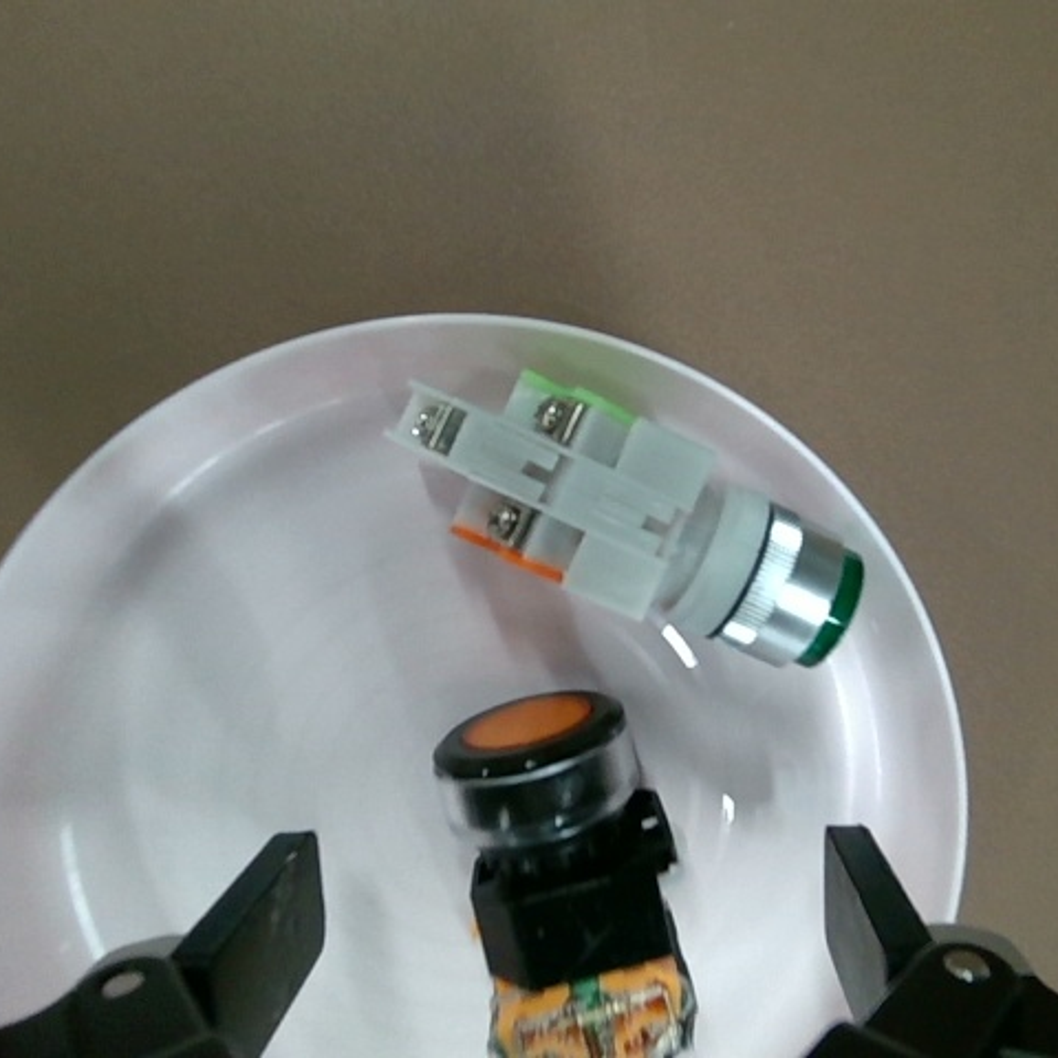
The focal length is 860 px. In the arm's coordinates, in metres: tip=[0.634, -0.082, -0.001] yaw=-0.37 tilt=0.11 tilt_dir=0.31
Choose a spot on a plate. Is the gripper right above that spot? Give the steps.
Plate: at (117, 660)
Where the gripper would land: (572, 842)
Gap right in the image ≈ -0.085 m
Gap up in the image ≈ 0.037 m
Image right, in the arm's axes = (cos(yaw), sin(yaw)) = (cos(-0.37), sin(-0.37)) = (0.932, -0.362)
Image up, in the arm's axes = (-sin(yaw), cos(yaw)) = (0.362, 0.932)
Move = gap right × image right + gap up × image up = -0.085 × (0.932, -0.362) + 0.037 × (0.362, 0.932) = (-0.066, 0.065) m
Target = tip + move = (0.634, -0.082) + (-0.066, 0.065) = (0.568, -0.017) m
Length of the move = √((-0.066)² + 0.065²) = 0.093 m
Lined up (within 0.02 m)? 0.093 ≥ 0.02, so no
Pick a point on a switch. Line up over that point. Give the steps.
Switch: at (545, 774)
Where the gripper would land: (572, 842)
Gap right in the image ≈ -0.005 m
Gap up in the image ≈ 0.022 m
Image right, in the arm's axes = (cos(yaw), sin(yaw)) = (cos(-0.37), sin(-0.37)) = (0.932, -0.362)
Image up, in the arm's axes = (-sin(yaw), cos(yaw)) = (0.362, 0.932)
Move = gap right × image right + gap up × image up = -0.005 × (0.932, -0.362) + 0.022 × (0.362, 0.932) = (0.003, 0.022) m
Target = tip + move = (0.634, -0.082) + (0.003, 0.022) = (0.637, -0.060) m
Length of the move = √(0.003² + 0.022²) = 0.022 m
Lined up before moving (within 0.02 m)? 0.022 ≥ 0.02, so no
